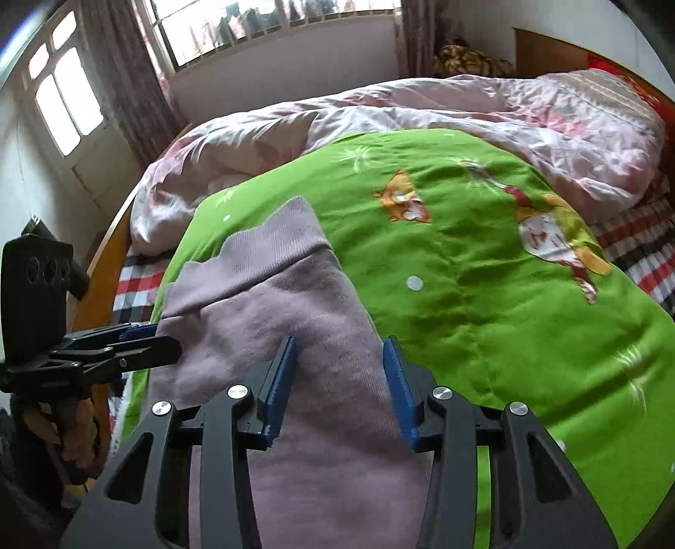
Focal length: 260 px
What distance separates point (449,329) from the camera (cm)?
14.1 cm

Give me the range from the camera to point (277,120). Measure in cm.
47.8 cm

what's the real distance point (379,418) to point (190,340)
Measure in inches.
5.7 in

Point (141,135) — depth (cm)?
102.1 cm

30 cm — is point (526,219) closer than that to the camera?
Yes

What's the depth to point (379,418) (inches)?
4.4 in

